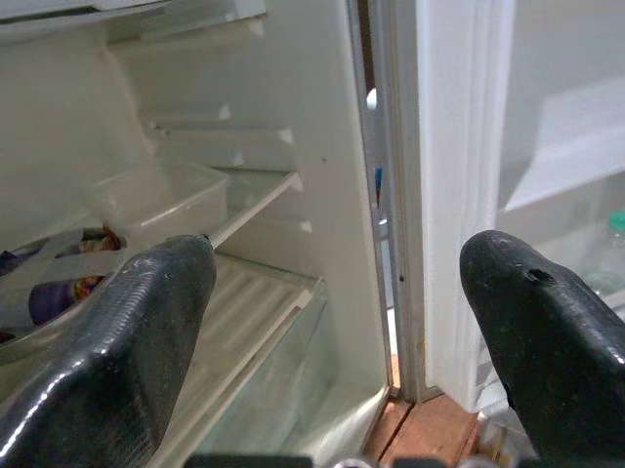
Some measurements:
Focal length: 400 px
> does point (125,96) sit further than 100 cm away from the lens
No
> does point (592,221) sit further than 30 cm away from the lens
Yes
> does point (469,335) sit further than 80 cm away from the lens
No
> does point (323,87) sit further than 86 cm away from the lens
No
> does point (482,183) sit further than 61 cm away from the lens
No
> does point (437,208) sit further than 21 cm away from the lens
Yes
